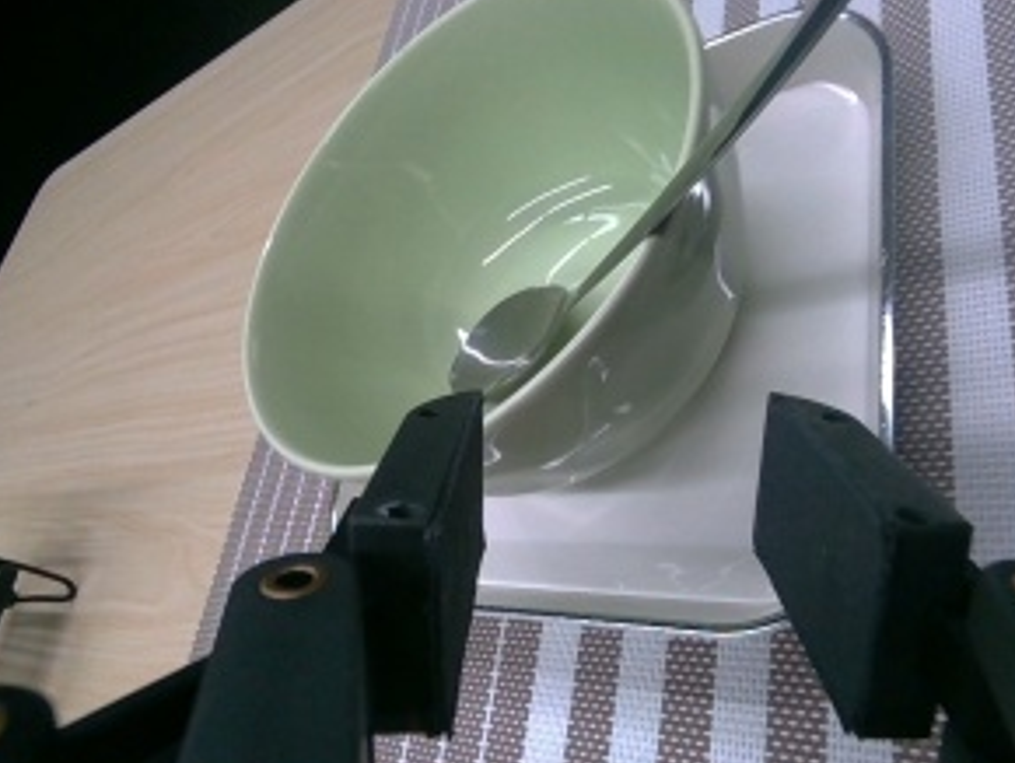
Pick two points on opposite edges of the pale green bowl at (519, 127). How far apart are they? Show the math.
True size ≈ 6.6 cm
Opposite edges: (357, 102), (538, 282)
Size in the image = sqrt((538 - 357)^2 + (282 - 102)^2) = 255 px
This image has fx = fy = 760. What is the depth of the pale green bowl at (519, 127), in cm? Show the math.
Distance = focal length * true size / size in the image = 760 * 6.6 / 255 = 19.7 cm
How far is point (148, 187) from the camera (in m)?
0.508
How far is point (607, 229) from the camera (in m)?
0.201
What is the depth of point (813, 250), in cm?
17.7
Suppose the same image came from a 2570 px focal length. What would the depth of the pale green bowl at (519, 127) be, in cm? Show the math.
Distance = focal length * true size / size in the image = 2570 * 6.6 / 255 = 66.5 cm
